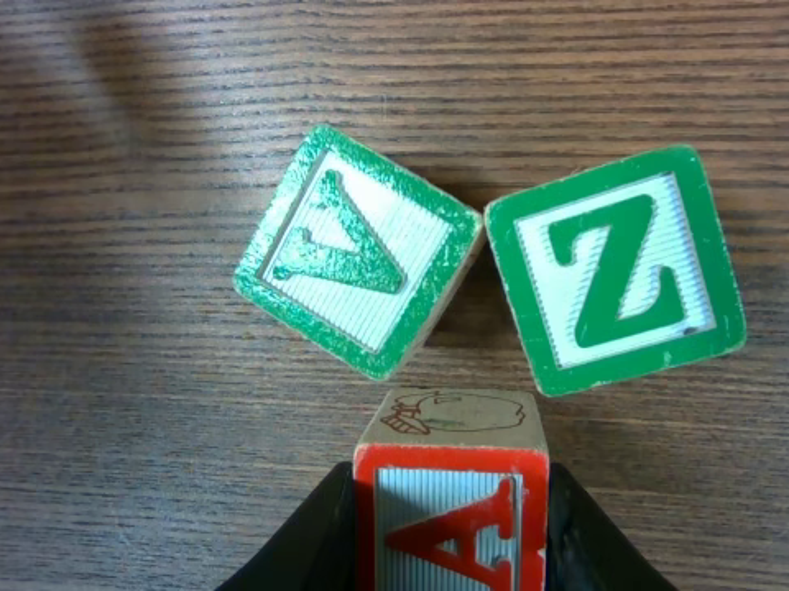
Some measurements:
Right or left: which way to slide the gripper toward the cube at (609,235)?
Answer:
Right.
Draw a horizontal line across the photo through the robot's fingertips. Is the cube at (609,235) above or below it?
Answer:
Above.
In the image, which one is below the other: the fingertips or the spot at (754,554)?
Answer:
The spot at (754,554).
